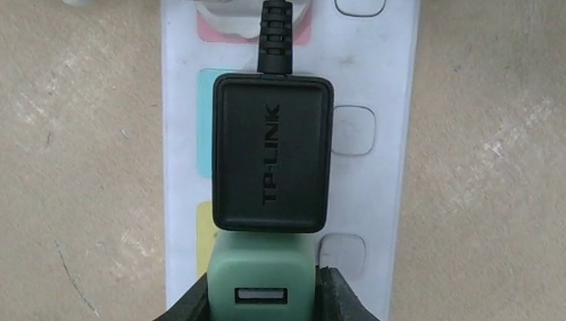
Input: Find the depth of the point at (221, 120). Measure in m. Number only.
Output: 0.106
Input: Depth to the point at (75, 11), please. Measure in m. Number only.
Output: 0.180
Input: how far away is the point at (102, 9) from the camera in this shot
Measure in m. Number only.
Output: 0.180
